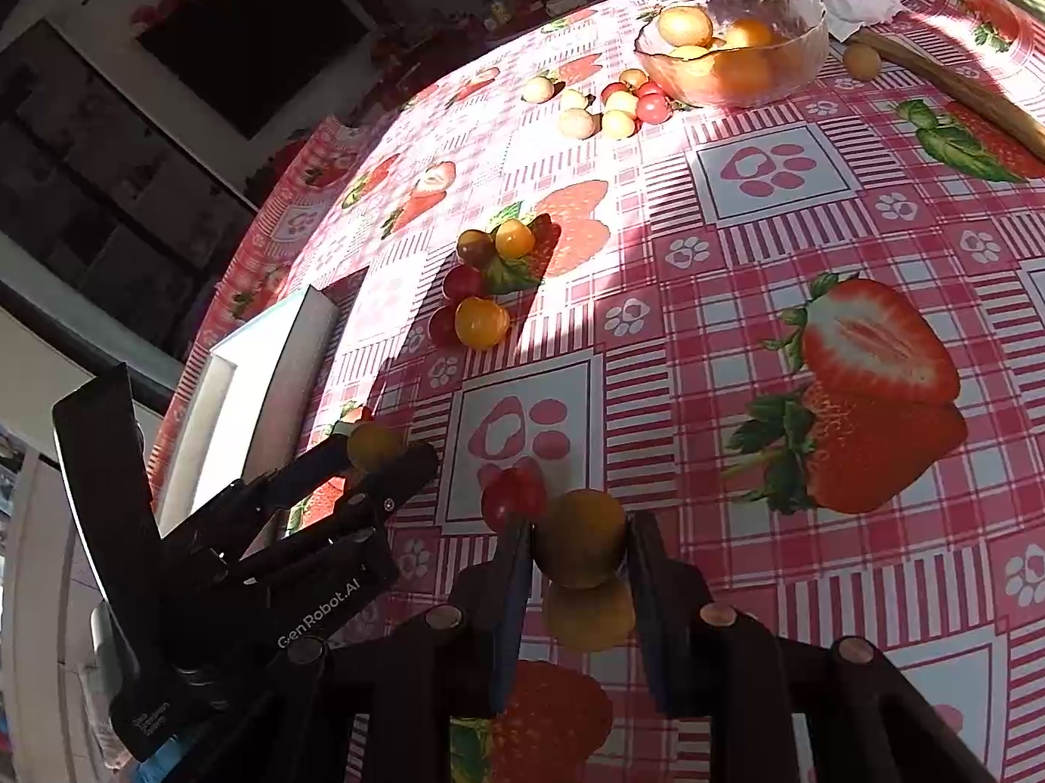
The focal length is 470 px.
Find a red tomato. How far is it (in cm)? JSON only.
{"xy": [519, 491], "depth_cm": 15.2}
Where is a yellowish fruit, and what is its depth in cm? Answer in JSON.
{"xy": [586, 621], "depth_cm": 11.7}
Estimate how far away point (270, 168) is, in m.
1.703
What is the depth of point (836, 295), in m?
0.145
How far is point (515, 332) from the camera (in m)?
0.211
